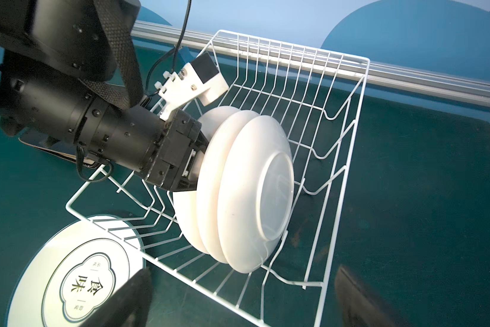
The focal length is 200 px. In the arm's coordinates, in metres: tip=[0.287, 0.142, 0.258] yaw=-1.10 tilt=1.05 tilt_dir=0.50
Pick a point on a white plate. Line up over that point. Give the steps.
White plate: at (258, 181)
Spot straight below the gripper: (246, 294)
Gap right in the picture: about 0.019 m
Gap up in the picture: about 0.098 m
Picture right, in the arm's axes = (cos(yaw), sin(yaw)) = (cos(-1.10), sin(-1.10)) = (0.454, -0.891)
Picture up, in the arm's axes = (-sin(yaw), cos(yaw)) = (0.891, 0.454)
Move = gap right * picture right + gap up * picture up = 0.019 * (0.454, -0.891) + 0.098 * (0.891, 0.454) = (0.096, 0.028) m
Target = tip + move = (0.287, 0.142) + (0.096, 0.028) = (0.383, 0.170) m
Length of the move = sqrt(0.096^2 + 0.028^2) = 0.100 m
Lined up already (within 0.02 m)? 0.100 >= 0.02, so no
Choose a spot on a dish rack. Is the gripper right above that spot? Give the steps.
Dish rack: at (315, 120)
Spot straight below the gripper: (246, 294)
Gap right in the picture: about 0.170 m
Gap up in the picture: about 0.316 m
Picture right, in the arm's axes = (cos(yaw), sin(yaw)) = (cos(-1.10), sin(-1.10)) = (0.454, -0.891)
Picture up, in the arm's axes = (-sin(yaw), cos(yaw)) = (0.891, 0.454)
Move = gap right * picture right + gap up * picture up = 0.170 * (0.454, -0.891) + 0.316 * (0.891, 0.454) = (0.359, -0.008) m
Target = tip + move = (0.287, 0.142) + (0.359, -0.008) = (0.646, 0.134) m
Length of the move = sqrt(0.359^2 + (-0.008)^2) = 0.359 m
Lined up (within 0.02 m)? 0.359 >= 0.02, so no
